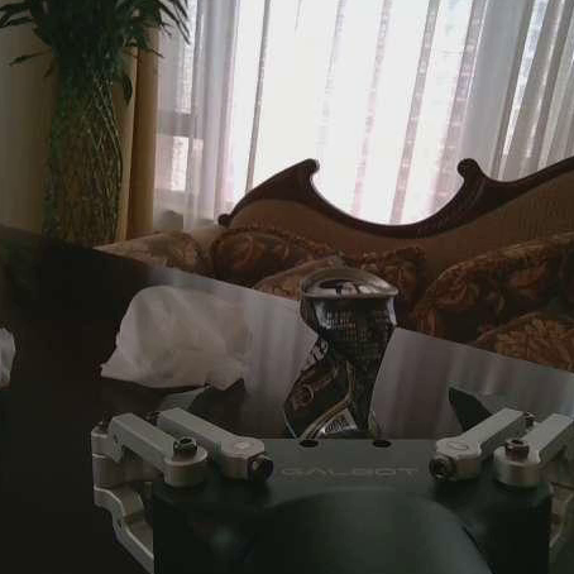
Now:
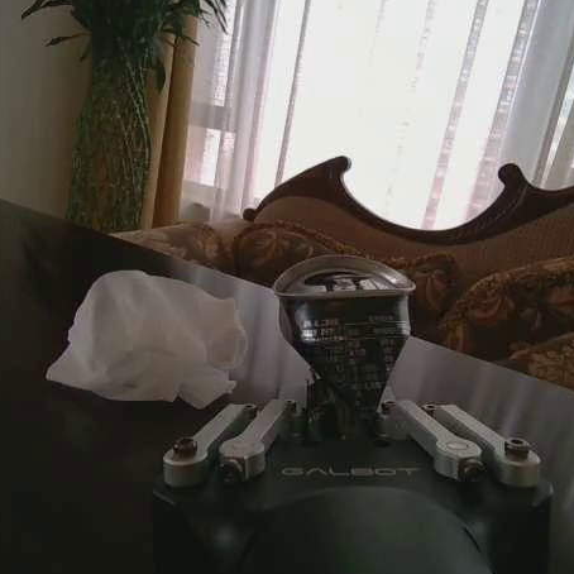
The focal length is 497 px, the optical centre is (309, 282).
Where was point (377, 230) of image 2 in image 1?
[347, 228]
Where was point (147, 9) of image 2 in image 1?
[110, 25]
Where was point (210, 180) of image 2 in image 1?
[181, 186]
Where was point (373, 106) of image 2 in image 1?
[336, 108]
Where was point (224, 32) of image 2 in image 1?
[186, 41]
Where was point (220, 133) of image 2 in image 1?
[188, 140]
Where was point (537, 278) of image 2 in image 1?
[499, 264]
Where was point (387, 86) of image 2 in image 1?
[349, 88]
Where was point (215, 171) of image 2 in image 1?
[186, 178]
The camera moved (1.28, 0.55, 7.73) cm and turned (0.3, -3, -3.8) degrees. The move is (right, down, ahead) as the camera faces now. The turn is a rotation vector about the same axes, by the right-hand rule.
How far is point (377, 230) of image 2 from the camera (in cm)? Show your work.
Match in image 1: (347, 228)
Lens distortion: small
Without the rotation = (347, 228) rotated by (-0.3, 3, 3.8) degrees = (377, 234)
Disparity in y = 234 - 230 = 4 px, too small to triangulate
Depth by eye ≈ 165.8 cm
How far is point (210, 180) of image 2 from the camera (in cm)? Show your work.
Match in image 1: (181, 186)
Lens distortion: small
Without the rotation = (181, 186) rotated by (-0.3, 3, 3.8) degrees = (215, 182)
Disparity in x = 215 - 210 = 5 px, too small to triangulate
Depth by eye ≈ 267.2 cm
